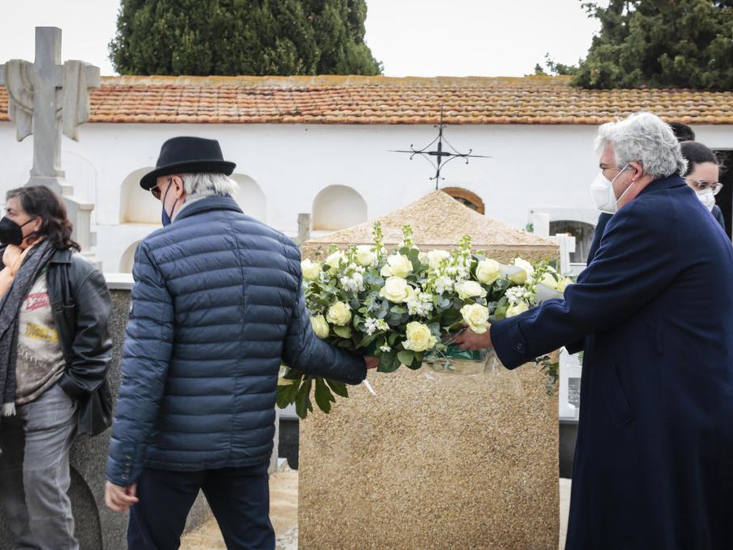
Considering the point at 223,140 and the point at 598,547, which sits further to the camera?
the point at 223,140

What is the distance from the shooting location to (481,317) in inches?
129

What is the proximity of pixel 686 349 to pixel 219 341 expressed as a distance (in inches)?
58.7

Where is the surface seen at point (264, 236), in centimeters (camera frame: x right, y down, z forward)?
(-36, -13, 304)

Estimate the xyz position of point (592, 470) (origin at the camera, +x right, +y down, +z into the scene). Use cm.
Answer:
(73, 63, 278)

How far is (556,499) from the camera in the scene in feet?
13.9

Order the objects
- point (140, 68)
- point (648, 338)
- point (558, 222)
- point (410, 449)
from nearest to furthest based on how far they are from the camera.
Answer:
point (648, 338) < point (410, 449) < point (558, 222) < point (140, 68)

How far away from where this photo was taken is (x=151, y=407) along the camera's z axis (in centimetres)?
280

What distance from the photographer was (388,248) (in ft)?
14.0

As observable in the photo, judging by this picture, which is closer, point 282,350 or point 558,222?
point 282,350

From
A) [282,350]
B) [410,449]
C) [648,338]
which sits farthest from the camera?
[410,449]

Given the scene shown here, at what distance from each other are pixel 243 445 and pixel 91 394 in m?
1.25

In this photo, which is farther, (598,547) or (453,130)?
(453,130)

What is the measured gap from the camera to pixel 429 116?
743 inches

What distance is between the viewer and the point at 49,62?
9226 mm

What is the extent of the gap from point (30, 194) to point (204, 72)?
74.9 feet

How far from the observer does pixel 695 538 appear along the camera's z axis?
2.66 m

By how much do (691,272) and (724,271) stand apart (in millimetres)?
112

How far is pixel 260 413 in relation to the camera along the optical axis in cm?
298

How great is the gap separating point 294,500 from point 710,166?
10.3 ft

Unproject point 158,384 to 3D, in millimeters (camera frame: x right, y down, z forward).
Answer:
(-669, 351, 2797)

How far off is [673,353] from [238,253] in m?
1.44

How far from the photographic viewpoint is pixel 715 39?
767 inches
